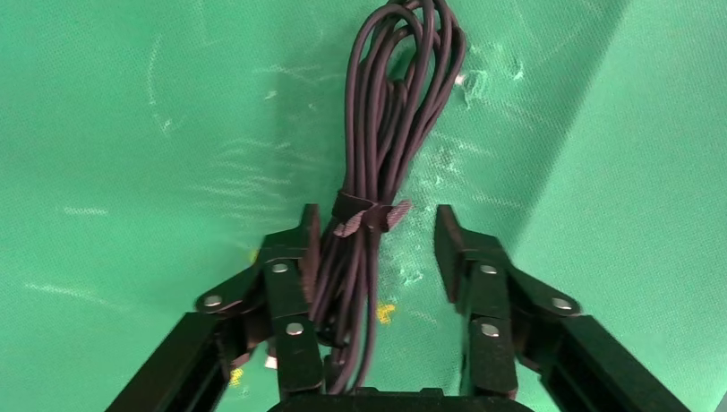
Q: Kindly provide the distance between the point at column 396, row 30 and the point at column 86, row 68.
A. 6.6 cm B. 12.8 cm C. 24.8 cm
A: B. 12.8 cm
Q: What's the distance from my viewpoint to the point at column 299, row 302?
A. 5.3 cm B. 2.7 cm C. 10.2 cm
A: C. 10.2 cm
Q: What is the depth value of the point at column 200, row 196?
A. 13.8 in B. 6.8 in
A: B. 6.8 in
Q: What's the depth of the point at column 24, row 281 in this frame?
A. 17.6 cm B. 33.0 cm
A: A. 17.6 cm
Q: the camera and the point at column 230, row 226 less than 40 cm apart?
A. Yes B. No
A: A. Yes
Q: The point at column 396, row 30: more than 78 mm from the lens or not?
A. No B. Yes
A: B. Yes
